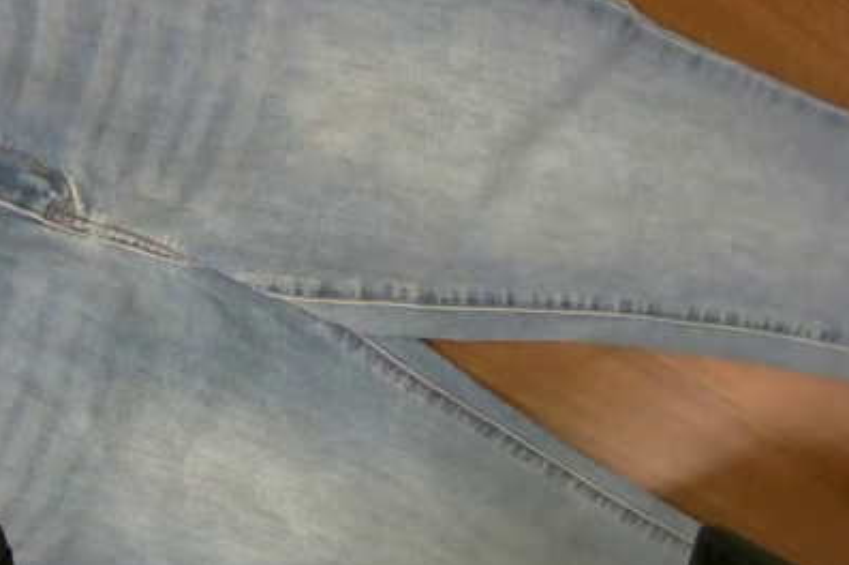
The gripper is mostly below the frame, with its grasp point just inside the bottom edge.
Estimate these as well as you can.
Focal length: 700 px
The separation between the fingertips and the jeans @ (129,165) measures 0.321 m.
